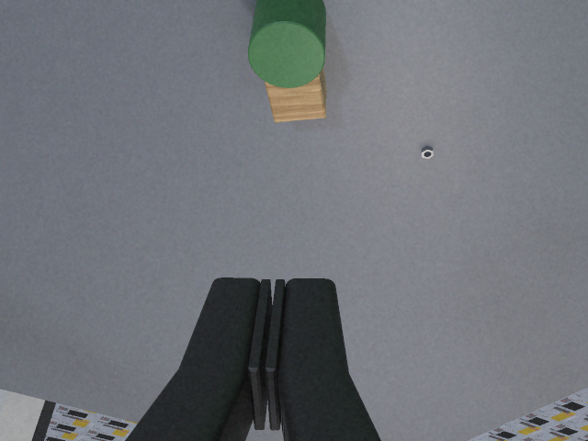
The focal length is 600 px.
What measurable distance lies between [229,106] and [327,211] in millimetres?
149

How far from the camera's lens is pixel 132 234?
24.38 inches

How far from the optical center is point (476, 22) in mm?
422

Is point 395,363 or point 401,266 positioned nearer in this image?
point 401,266

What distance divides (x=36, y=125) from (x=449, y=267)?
423 millimetres

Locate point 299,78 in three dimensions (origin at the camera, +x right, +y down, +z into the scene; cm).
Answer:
(0.4, -9.5, 40.1)

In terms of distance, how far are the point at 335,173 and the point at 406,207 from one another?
8.1 cm

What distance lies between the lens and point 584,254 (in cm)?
61.0

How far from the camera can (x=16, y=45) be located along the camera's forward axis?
45.6 cm

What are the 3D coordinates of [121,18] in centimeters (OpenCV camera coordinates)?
(-12.3, -14.4, 43.5)

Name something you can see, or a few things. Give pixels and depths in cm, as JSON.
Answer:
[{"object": "cube", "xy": [299, 100], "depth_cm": 43.3}, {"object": "cylinder", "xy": [288, 41], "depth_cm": 38.1}, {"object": "nut", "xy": [427, 154], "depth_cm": 51.5}]

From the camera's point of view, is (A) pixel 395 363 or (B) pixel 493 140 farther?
(A) pixel 395 363

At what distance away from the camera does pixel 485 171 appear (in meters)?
0.529

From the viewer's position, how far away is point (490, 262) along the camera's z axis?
0.626 meters

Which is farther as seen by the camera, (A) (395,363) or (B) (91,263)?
(A) (395,363)

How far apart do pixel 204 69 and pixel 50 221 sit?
25.6 cm

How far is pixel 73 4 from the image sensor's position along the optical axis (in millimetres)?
428

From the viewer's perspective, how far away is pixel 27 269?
0.674 metres
